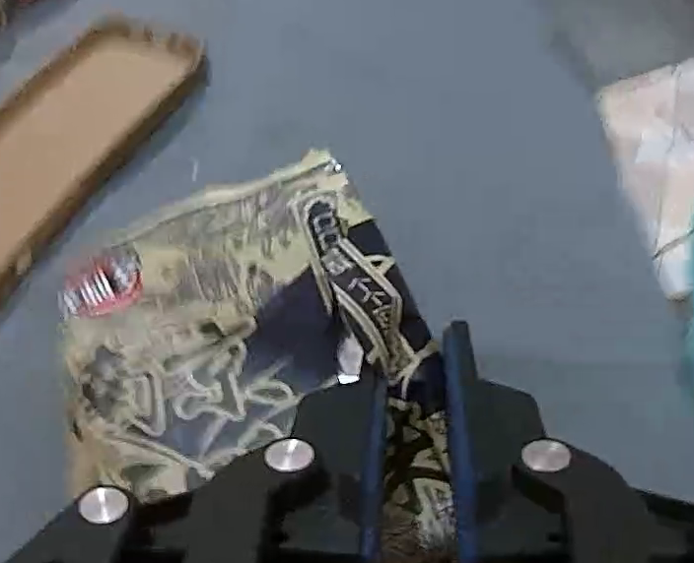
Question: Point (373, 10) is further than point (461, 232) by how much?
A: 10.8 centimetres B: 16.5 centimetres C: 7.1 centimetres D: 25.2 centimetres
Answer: C

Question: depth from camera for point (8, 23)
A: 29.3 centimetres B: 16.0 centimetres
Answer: A

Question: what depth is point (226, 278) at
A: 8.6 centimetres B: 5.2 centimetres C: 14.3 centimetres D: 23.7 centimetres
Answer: C

